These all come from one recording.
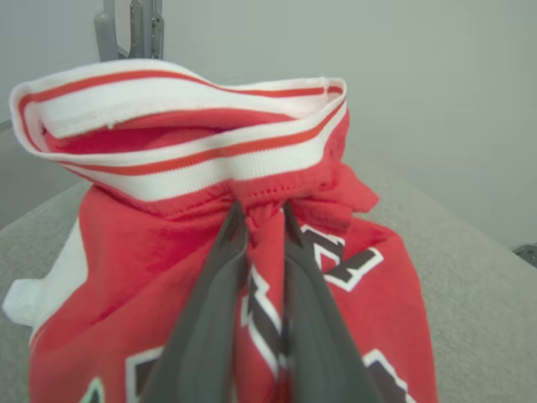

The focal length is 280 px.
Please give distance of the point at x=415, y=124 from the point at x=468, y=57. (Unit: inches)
5.1
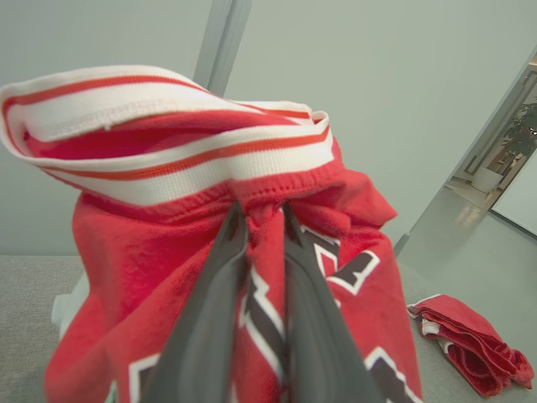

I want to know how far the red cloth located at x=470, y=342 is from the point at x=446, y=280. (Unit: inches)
61.0
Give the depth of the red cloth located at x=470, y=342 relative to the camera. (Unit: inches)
15.4
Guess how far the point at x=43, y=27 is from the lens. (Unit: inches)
15.2
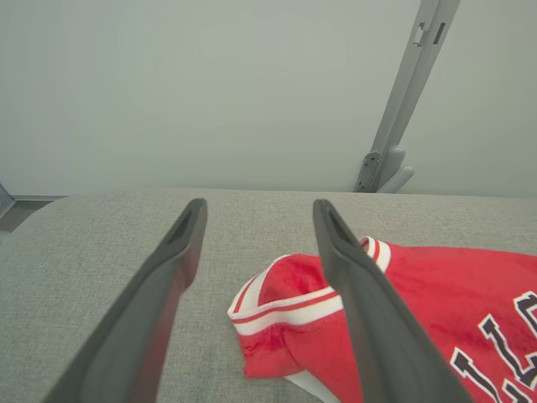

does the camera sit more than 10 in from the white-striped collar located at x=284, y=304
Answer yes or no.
no
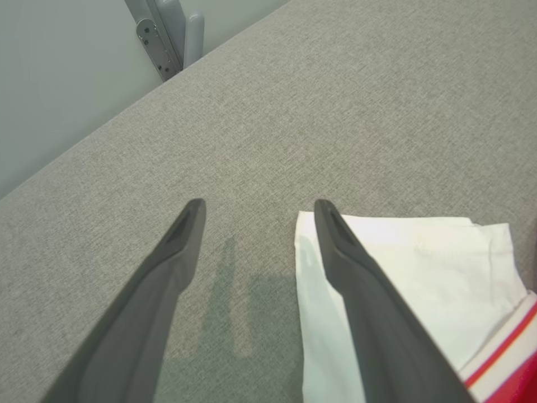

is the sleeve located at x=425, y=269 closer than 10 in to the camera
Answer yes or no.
yes
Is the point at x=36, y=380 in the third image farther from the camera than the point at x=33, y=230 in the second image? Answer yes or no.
no
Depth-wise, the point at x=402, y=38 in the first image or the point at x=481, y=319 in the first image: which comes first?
point at x=481, y=319 in the first image
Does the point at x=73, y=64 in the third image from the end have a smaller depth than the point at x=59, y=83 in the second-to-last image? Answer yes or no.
yes
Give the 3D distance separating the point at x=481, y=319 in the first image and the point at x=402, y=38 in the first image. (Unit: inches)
16.7
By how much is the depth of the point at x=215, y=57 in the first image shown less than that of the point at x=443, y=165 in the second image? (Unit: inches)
18.7
